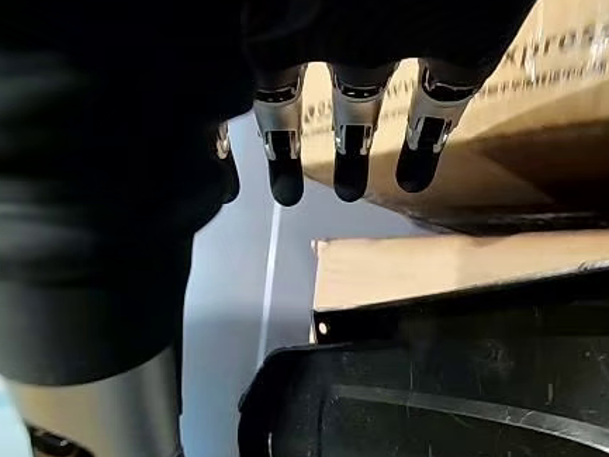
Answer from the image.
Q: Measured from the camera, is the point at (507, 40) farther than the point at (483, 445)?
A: no
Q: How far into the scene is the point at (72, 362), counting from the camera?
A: ~6.1 cm
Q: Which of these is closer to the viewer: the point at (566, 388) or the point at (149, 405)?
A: the point at (149, 405)
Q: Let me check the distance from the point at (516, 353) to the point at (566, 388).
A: ~2.2 cm
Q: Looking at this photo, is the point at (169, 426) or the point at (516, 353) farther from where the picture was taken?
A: the point at (516, 353)
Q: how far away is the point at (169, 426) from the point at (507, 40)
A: ~8.8 cm
